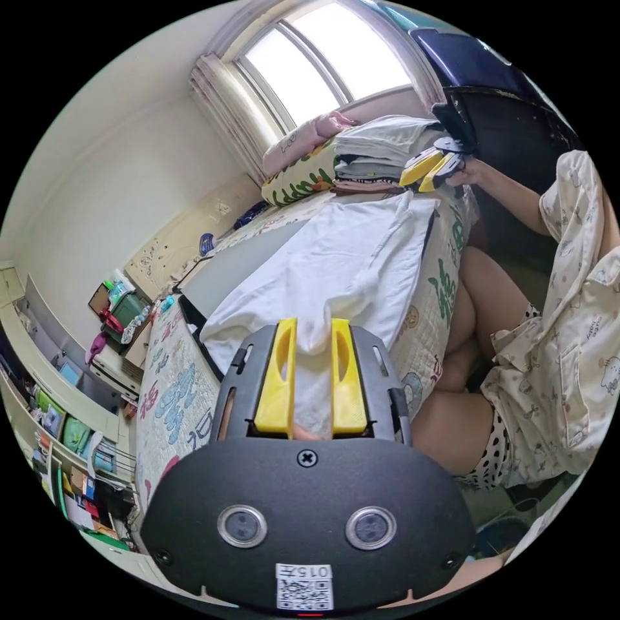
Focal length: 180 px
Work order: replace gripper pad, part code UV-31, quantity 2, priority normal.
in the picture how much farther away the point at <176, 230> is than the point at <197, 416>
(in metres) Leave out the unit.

2.10

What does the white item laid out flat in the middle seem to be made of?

It seems to be made of soft fabric.

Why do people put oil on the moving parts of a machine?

Oil reduces friction, so the parts move smoothly and wear out more slowly.

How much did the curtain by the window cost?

The photo can't show what the curtain cost, so I can't tell.

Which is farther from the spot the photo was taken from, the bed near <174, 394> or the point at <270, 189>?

point at <270, 189>

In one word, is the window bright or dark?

Bright

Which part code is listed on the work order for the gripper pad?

The part code listed is UV-31.

